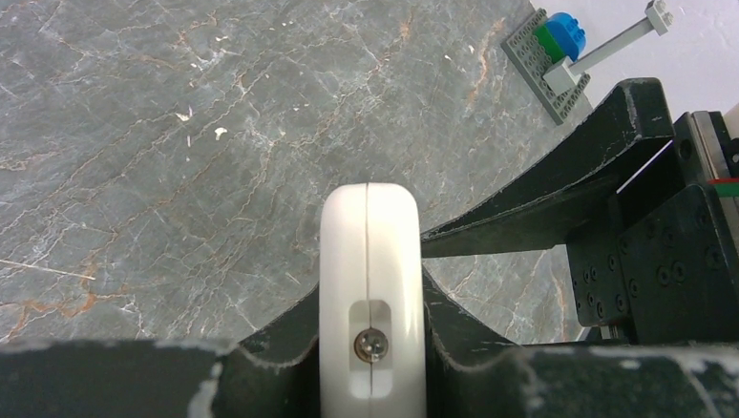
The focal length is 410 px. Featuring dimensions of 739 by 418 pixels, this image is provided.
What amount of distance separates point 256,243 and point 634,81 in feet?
0.785

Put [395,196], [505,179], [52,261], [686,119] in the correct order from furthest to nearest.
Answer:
[505,179] → [52,261] → [686,119] → [395,196]

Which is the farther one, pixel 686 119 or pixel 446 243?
pixel 446 243

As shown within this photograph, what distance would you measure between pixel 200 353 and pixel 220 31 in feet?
1.077

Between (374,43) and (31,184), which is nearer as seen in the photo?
(31,184)

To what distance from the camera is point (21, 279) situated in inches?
8.63

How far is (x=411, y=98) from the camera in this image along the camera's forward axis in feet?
1.317

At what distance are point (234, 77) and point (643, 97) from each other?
276mm

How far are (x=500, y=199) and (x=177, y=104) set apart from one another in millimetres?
232

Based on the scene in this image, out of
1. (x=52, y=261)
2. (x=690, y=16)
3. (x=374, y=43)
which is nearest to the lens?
(x=52, y=261)

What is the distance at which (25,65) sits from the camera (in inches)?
9.68

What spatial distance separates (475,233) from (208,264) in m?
0.178

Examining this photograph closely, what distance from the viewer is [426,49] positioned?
43.3 cm

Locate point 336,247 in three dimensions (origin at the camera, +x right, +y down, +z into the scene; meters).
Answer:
(-0.005, 0.006, 0.063)

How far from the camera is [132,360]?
0.034m

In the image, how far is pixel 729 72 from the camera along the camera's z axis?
0.499 meters

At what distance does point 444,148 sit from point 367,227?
357mm

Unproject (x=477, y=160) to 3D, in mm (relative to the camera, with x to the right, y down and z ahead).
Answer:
(114, -51, 429)

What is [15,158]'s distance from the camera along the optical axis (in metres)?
0.232

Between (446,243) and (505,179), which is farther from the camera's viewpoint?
(505,179)

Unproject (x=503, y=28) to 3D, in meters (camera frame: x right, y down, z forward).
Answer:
(0.172, -0.232, 0.522)

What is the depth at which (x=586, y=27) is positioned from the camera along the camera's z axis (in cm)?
57.8

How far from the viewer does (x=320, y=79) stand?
35.2 centimetres
